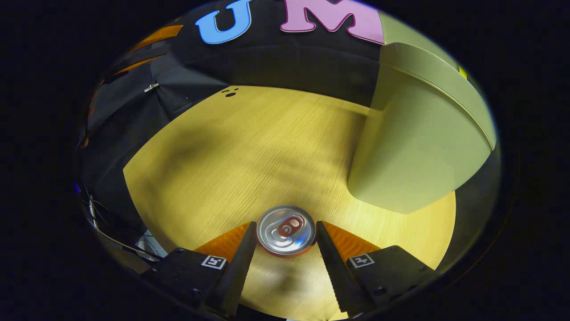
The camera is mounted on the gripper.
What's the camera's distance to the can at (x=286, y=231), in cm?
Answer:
9.8 centimeters.
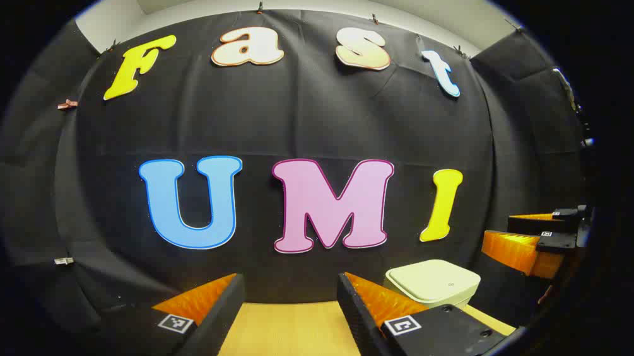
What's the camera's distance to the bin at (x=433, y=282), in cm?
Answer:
34.8 centimeters.
